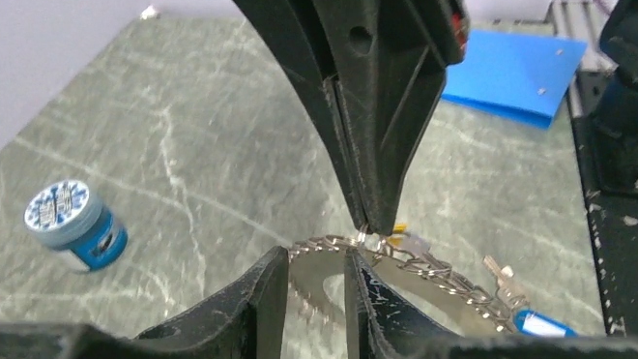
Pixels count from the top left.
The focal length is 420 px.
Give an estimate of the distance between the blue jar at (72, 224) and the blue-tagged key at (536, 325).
Roughly 40.2 cm.
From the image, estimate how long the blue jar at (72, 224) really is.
Roughly 9.0 cm.
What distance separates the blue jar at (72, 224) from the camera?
Roughly 36.6 cm.
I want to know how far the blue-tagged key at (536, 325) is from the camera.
Roughly 33.0 cm.
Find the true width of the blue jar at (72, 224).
Roughly 6.0 cm.
